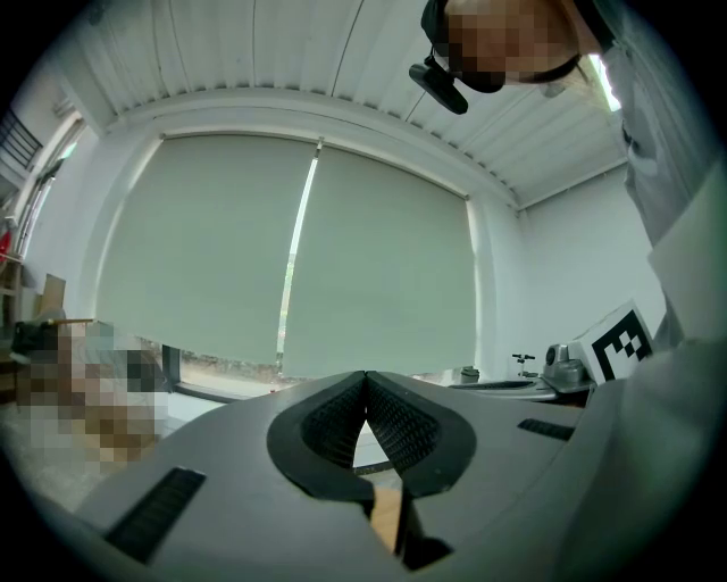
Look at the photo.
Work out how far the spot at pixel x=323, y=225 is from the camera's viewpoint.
roughly 1.23 metres
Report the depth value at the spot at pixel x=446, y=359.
roughly 1.45 metres
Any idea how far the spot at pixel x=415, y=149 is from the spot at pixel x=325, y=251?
roughly 1.46 metres
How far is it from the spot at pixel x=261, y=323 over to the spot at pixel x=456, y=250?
roughly 1.88 metres
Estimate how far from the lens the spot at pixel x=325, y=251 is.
roughly 1.21 metres
